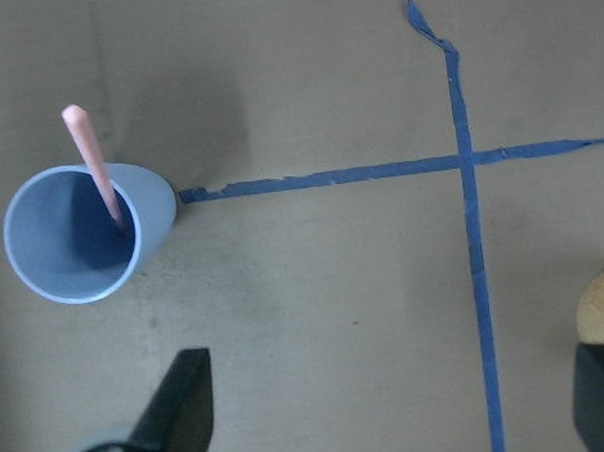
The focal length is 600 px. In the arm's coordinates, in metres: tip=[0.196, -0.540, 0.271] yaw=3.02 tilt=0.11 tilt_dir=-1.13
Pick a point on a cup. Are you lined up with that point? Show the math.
Cup: pixel (66, 247)
Spot straight below the gripper: (384, 223)
Error right in the image ≈ -0.205 m
Error up in the image ≈ -0.006 m
Image right, in the arm's axes = (cos(yaw), sin(yaw)) = (cos(3.02), sin(3.02)) = (-0.993, 0.121)
Image up, in the arm's axes = (-sin(yaw), cos(yaw)) = (-0.121, -0.993)
Move = error right · image right + error up · image up = -0.205 · (-0.993, 0.121) + (-0.006) · (-0.121, -0.993) = (0.204, -0.019) m
Goal = tip + move = (0.196, -0.540) + (0.204, -0.019) = (0.400, -0.559) m
Distance to move = √(0.204² + (-0.019)²) = 0.205 m
Lined up (within 0.02 m)? 0.205 ≥ 0.02, so no
